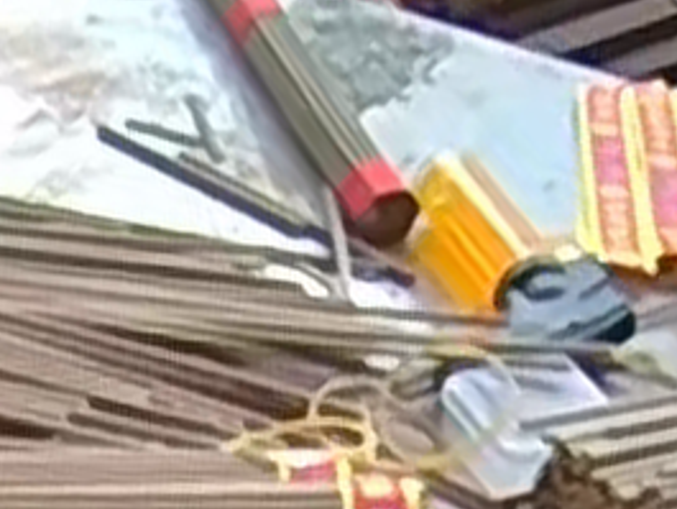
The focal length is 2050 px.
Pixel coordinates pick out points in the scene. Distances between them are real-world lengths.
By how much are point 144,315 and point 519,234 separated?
13.2 cm

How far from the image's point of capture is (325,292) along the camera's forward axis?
0.69 m

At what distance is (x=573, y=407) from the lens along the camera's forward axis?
0.62m

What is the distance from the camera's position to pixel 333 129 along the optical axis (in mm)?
774

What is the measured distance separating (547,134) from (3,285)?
0.780 ft

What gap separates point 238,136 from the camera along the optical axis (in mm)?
782

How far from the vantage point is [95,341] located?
649 mm

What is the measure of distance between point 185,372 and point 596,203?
19.2 cm

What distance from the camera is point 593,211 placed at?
2.470ft

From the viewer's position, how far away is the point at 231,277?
2.247ft

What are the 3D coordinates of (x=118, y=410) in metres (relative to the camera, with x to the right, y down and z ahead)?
(-0.067, 0.047, 0.621)

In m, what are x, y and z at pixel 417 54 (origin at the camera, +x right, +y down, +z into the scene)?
(0.032, -0.081, 0.849)

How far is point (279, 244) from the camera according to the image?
717 mm

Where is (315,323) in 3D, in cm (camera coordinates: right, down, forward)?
(-0.8, 2.2, 66.5)

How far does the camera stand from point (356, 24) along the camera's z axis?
863 millimetres

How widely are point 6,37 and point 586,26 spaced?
0.38 meters
